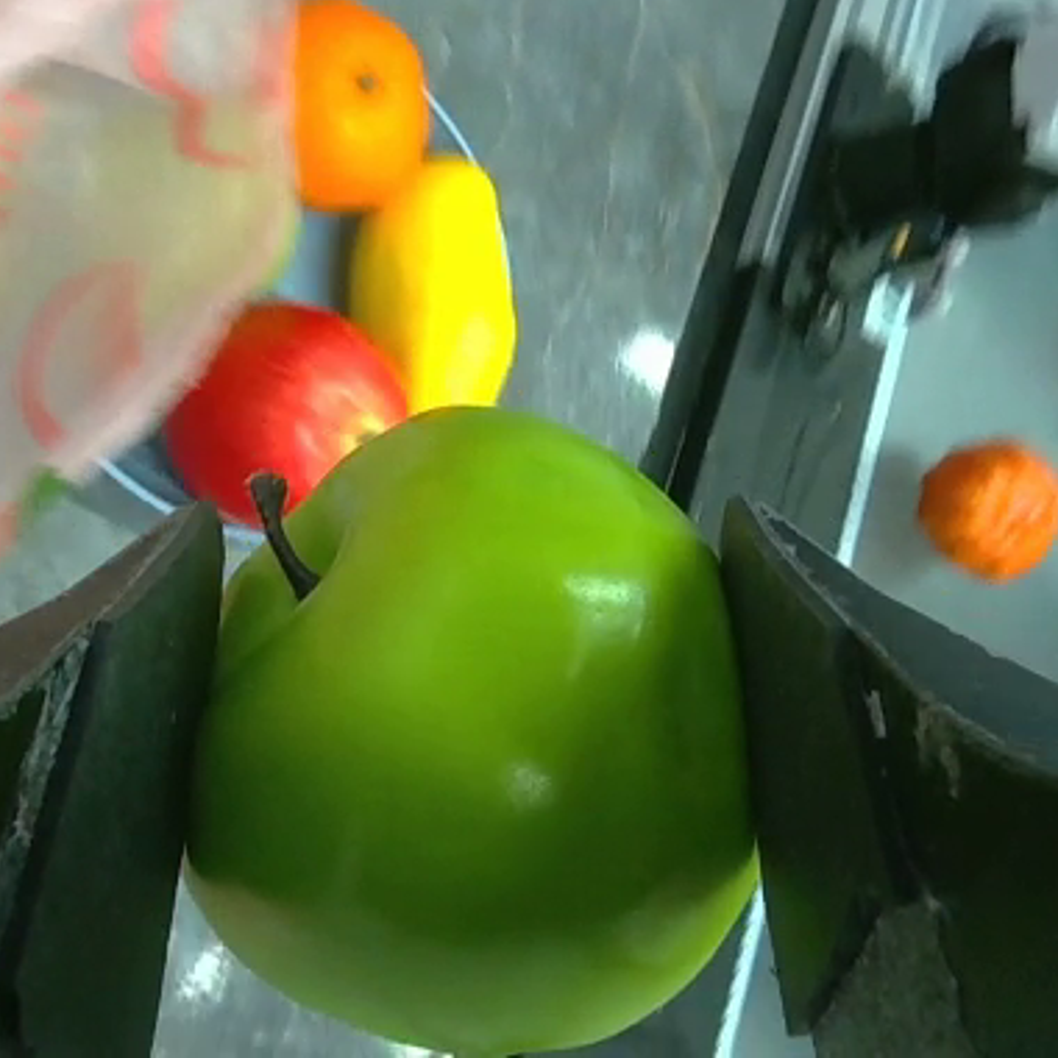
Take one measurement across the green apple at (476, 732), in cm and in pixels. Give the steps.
True size ≈ 6.2 cm
Edges: (201, 732), (744, 732)
Size in the image = 744 - 201 = 543 px
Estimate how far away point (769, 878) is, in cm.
12.4
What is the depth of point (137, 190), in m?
0.319
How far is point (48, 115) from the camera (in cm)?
32.3
